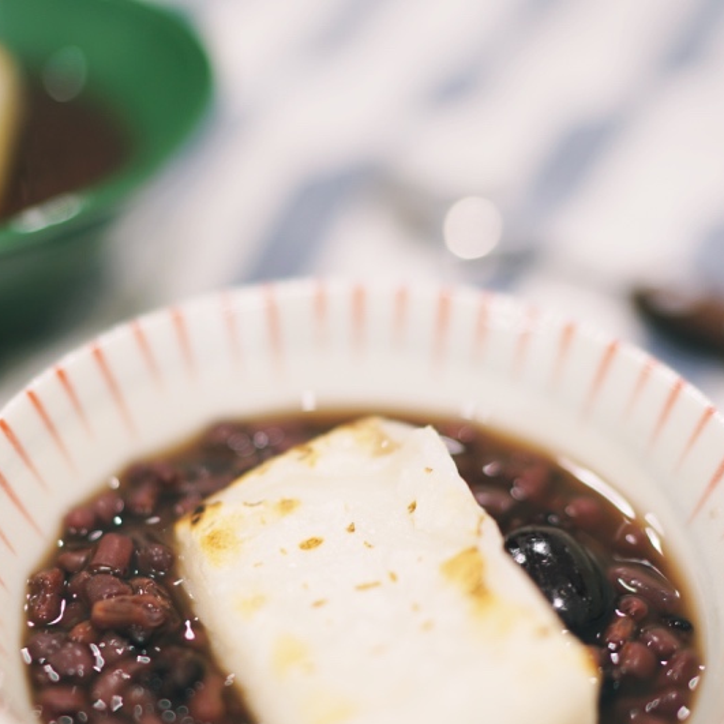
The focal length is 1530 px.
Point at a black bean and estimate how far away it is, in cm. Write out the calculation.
Location: (562, 576)
Edges: (524, 525), (600, 626)
Apparent size = sqrt((600 - 524)^2 + (626 - 525)^2) = 126 px
Actual size ≈ 1.8 cm
Depth = focal length * actual size / apparent size = 1530 * 1.8 / 126 = 21.9 cm
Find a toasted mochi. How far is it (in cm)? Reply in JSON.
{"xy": [383, 629], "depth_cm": 19.7}
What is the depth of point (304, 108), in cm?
38.7
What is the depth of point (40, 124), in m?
0.34
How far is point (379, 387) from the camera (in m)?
0.25
